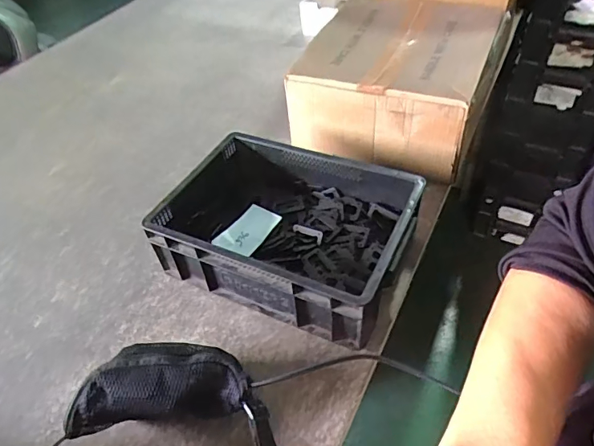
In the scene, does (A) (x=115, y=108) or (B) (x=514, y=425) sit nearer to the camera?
(B) (x=514, y=425)

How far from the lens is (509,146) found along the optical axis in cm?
144.5

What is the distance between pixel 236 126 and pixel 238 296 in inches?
18.85

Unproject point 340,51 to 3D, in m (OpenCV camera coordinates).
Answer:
(0.083, -0.325, 0.884)

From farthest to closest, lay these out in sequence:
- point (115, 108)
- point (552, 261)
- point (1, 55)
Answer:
point (1, 55)
point (115, 108)
point (552, 261)

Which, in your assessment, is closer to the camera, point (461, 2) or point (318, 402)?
point (318, 402)

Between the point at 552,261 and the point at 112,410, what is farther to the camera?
the point at 112,410

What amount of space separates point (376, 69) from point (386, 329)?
460 mm

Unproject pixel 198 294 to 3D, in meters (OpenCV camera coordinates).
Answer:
(-0.146, 0.106, 0.685)

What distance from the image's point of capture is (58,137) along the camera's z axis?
1.152 metres

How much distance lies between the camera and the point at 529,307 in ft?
0.973

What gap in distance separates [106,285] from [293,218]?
313 mm

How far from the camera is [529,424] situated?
244mm

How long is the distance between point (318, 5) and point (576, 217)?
1.207 m

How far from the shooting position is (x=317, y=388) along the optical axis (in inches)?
22.67

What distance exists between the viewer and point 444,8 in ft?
3.347

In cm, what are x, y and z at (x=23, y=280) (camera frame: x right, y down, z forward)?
(-43.8, 9.2, 73.7)

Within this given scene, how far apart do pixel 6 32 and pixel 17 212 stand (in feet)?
4.122

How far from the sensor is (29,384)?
60.9 centimetres

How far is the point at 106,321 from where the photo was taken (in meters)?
0.671

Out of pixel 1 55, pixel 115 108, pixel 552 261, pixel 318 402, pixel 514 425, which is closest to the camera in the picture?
pixel 514 425

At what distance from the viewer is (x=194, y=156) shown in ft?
3.333

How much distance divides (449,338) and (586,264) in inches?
47.50
